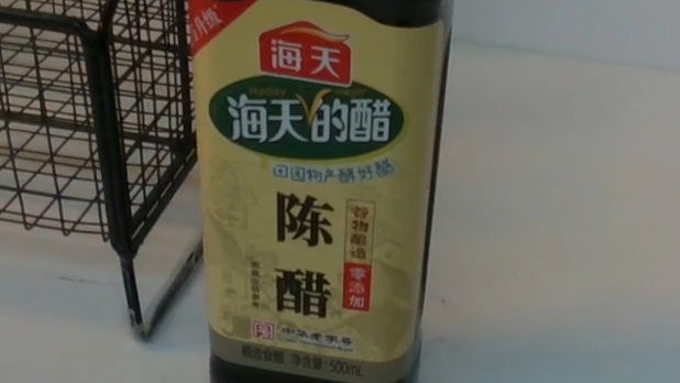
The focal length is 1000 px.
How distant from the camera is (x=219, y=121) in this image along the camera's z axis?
0.260 meters

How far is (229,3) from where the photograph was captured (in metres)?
0.239

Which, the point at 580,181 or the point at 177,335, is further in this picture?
the point at 580,181

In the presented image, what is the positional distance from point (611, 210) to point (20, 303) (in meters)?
0.250

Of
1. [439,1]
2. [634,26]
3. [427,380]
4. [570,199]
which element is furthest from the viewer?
[634,26]

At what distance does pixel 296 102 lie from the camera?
0.818 ft

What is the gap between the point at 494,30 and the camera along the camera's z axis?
0.576m

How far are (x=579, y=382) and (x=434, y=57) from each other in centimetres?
15.8

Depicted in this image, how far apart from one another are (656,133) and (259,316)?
0.926 feet

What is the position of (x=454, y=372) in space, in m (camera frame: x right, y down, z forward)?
(0.041, 0.065, 0.353)

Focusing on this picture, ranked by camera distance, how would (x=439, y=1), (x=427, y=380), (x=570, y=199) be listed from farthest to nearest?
1. (x=570, y=199)
2. (x=427, y=380)
3. (x=439, y=1)

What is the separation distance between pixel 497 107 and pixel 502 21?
0.243 feet

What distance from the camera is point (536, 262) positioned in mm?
409

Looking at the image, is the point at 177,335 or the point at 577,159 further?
the point at 577,159

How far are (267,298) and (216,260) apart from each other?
0.060 ft

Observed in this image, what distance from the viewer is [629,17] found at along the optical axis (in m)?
0.550

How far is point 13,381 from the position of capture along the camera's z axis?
35.8cm

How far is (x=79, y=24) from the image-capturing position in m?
0.312

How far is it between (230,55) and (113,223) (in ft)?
0.414

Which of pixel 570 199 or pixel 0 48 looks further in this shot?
pixel 0 48

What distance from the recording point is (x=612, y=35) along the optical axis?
559mm

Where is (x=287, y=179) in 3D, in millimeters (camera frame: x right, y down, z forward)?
(-13, -3, 263)

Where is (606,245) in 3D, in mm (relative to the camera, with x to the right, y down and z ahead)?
(114, 23, 418)
